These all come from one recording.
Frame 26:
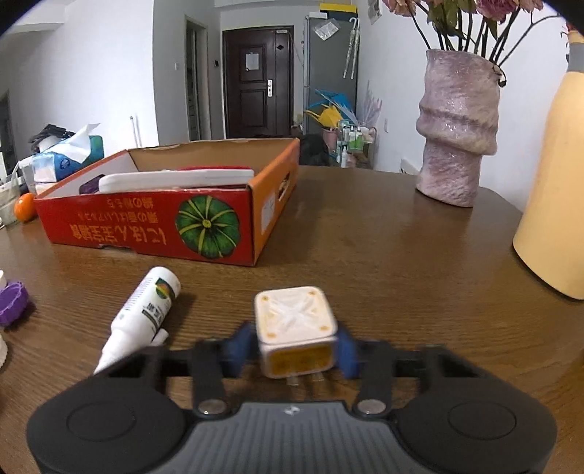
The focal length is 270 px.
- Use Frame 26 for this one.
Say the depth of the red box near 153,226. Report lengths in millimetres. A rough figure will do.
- approx. 220 millimeters
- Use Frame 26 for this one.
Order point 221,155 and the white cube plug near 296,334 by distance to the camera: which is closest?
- the white cube plug near 296,334
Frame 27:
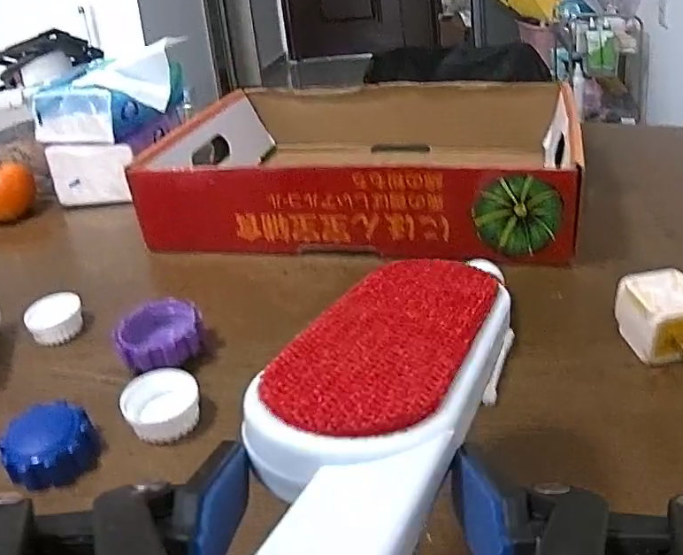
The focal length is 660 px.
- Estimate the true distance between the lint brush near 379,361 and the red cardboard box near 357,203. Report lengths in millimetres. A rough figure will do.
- approx. 291 millimeters
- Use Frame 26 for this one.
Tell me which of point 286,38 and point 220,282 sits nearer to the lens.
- point 220,282
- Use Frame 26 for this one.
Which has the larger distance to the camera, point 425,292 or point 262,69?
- point 262,69
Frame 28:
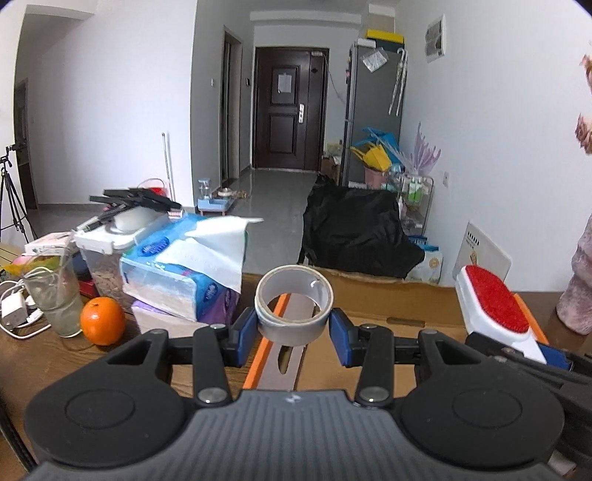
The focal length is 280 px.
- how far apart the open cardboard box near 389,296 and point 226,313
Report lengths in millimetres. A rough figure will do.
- approx. 209 millimeters
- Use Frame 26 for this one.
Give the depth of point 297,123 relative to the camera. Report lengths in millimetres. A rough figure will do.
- approx. 4025 millimeters
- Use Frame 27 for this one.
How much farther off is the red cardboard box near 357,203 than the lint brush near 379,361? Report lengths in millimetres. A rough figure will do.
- approx. 283 millimeters
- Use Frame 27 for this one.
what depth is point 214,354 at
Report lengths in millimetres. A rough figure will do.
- approx. 381 millimeters
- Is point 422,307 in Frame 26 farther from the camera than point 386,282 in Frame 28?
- no
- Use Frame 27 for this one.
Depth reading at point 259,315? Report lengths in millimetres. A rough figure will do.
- approx. 415 millimeters
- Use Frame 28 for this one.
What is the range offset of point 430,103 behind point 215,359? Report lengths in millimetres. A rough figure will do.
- approx. 1639 millimeters
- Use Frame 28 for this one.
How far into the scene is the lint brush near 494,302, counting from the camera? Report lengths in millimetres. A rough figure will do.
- approx. 166 millimeters
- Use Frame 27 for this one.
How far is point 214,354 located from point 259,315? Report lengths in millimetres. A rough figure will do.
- approx. 46 millimeters
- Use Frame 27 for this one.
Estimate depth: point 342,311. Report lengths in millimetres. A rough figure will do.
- approx. 181 millimeters
